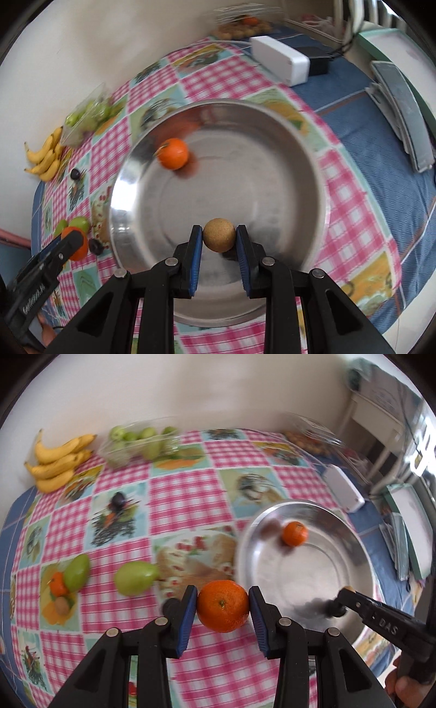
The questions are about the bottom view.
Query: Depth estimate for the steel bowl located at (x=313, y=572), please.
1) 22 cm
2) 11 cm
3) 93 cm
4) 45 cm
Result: 1) 22 cm
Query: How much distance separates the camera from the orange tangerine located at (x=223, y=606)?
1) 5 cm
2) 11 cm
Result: 2) 11 cm
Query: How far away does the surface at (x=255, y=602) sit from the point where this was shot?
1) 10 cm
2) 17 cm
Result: 1) 10 cm
